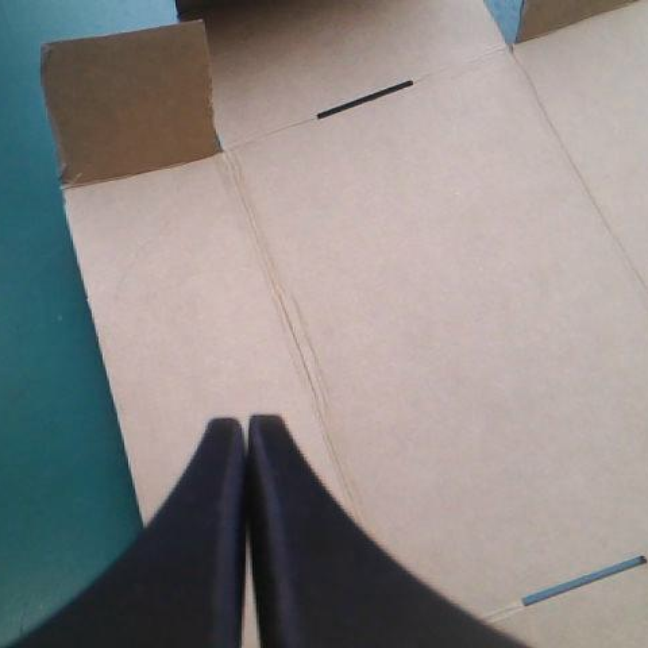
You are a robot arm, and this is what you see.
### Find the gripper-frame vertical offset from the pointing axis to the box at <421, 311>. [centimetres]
6.3 centimeters down.

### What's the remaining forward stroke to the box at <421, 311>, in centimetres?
Around 22.4 centimeters.

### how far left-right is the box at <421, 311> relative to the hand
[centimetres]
9.6 centimeters to the right.

